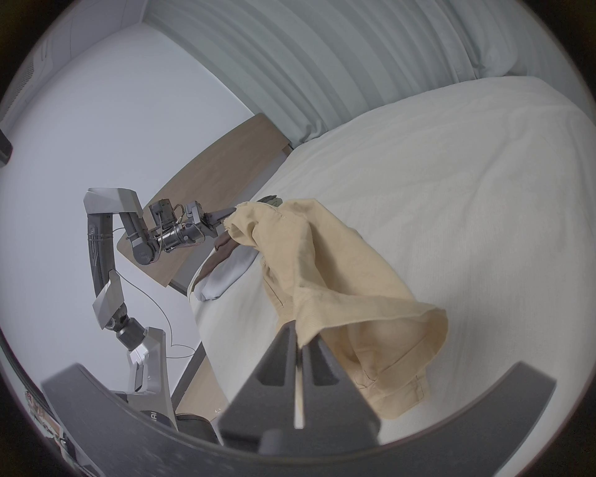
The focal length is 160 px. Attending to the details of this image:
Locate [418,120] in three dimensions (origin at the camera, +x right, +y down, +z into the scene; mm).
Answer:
(419, -409, 390)

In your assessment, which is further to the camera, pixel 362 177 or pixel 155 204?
pixel 362 177

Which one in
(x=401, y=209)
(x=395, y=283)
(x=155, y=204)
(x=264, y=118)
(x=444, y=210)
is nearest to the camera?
(x=395, y=283)

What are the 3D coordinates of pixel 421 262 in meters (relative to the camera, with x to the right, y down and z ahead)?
(0.157, 0.030, 0.172)

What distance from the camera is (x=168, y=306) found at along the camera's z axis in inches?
32.62

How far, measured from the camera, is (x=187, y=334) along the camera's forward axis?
89.1 centimetres

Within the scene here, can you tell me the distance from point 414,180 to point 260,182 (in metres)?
1.137

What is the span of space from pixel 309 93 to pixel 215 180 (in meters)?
0.927

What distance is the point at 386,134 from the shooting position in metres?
0.464

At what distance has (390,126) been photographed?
0.489 m

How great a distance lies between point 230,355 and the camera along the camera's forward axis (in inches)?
10.92

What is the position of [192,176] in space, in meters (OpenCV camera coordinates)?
(-0.676, -0.401, 0.883)

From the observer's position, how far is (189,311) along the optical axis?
3.000 feet

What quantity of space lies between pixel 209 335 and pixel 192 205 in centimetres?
34.8

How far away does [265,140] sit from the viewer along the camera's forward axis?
47.84 inches

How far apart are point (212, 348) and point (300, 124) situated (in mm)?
1485

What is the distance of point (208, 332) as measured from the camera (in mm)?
384

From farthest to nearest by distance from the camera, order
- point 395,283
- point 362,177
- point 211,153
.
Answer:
1. point 211,153
2. point 362,177
3. point 395,283

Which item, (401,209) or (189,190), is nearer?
(401,209)

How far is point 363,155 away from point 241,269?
535mm

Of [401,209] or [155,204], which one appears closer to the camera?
[401,209]

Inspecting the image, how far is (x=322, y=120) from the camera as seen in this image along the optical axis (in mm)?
1086

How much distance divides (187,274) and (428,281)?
1.114 m
